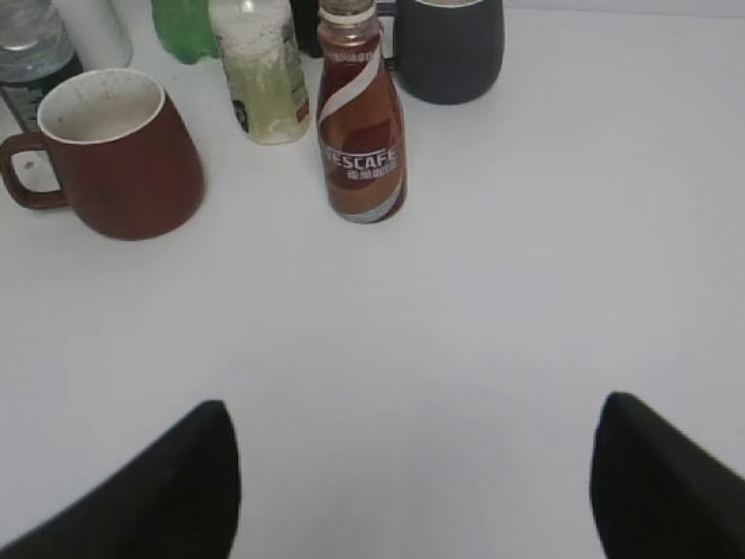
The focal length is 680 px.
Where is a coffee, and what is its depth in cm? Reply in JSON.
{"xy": [362, 141], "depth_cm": 41.5}
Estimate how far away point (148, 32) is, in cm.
61.9
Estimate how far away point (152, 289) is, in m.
0.44
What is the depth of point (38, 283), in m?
0.44
